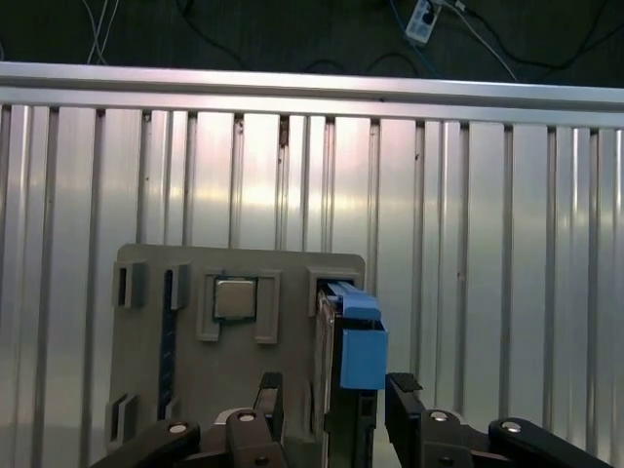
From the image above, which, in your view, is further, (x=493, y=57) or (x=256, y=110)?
(x=493, y=57)

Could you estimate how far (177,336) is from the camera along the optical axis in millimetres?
319

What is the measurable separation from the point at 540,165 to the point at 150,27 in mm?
1245

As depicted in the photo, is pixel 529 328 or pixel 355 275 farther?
pixel 529 328

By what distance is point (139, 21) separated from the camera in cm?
118.5

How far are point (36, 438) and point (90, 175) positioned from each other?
0.745 feet

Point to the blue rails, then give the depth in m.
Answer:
(363,357), 0.173 m

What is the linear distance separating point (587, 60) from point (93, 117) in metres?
1.481

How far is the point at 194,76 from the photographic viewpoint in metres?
0.334

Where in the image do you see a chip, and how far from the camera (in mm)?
[235, 297], 313 mm

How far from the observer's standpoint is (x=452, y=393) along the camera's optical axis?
0.334 meters

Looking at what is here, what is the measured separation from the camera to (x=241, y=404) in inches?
12.54

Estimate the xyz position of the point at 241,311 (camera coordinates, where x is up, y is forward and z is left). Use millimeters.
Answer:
(-58, 313, 56)

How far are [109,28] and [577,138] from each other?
1330 mm

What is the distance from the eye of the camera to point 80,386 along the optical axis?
0.324 meters

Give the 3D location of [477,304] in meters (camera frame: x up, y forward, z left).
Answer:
(-0.057, 0.337, -0.146)

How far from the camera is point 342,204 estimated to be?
1.102 feet

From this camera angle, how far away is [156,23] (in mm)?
1186

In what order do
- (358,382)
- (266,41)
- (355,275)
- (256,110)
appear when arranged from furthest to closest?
(266,41), (256,110), (355,275), (358,382)
